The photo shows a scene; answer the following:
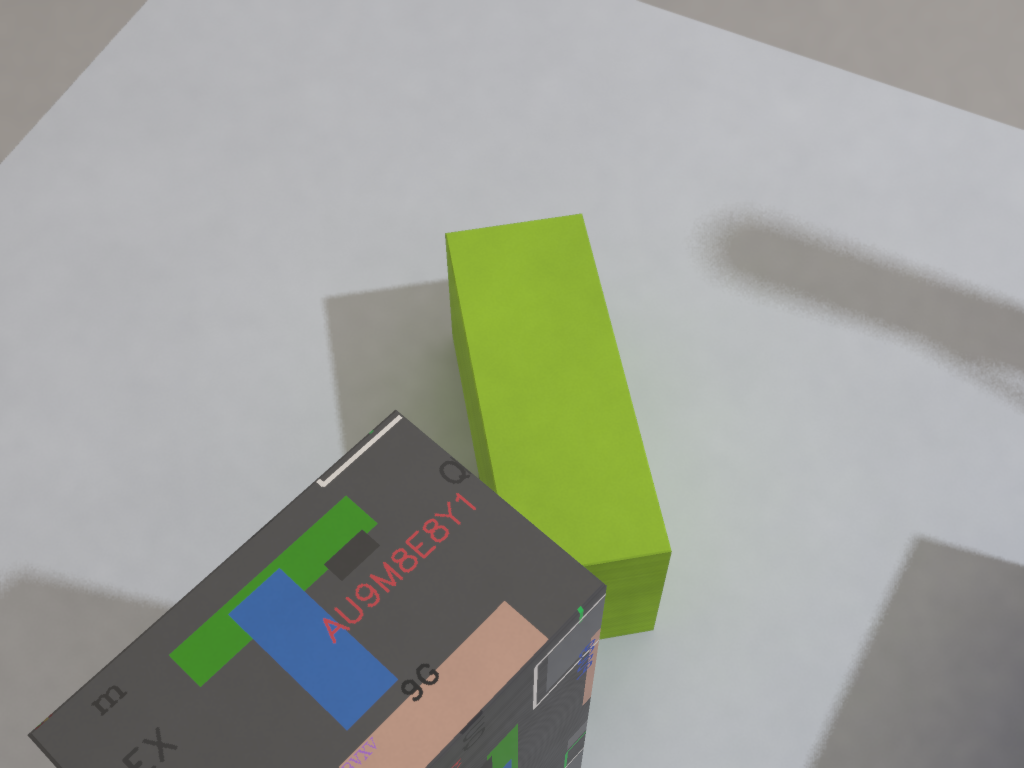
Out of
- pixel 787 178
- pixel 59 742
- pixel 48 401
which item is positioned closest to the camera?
pixel 59 742

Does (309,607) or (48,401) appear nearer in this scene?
(309,607)

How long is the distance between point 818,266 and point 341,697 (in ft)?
1.040

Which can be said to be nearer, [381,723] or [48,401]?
[381,723]

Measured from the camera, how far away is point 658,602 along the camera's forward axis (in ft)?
1.385

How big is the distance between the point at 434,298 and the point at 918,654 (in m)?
0.214

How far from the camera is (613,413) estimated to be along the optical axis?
414 mm

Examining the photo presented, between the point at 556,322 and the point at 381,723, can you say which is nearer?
the point at 381,723

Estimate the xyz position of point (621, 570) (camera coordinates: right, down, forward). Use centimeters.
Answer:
(3.2, 5.5, 39.5)

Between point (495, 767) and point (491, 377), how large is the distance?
149mm

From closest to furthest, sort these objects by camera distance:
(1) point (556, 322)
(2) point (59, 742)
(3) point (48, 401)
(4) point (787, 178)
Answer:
(2) point (59, 742)
(1) point (556, 322)
(3) point (48, 401)
(4) point (787, 178)

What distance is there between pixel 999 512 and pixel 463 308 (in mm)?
198

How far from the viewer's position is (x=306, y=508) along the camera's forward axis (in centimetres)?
28.4

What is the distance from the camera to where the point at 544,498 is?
399 millimetres

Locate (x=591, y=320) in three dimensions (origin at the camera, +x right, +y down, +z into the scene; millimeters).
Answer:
(25, -20, 432)

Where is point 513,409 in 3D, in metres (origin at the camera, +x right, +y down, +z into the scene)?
(0.000, 0.008, 0.415)

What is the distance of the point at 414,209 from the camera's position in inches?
21.09

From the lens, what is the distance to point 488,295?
437mm

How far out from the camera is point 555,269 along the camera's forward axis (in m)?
0.443

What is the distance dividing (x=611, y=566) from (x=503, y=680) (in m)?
0.131

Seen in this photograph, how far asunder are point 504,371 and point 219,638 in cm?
17.2

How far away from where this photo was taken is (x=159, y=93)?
1.866ft

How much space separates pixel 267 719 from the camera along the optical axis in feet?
0.855
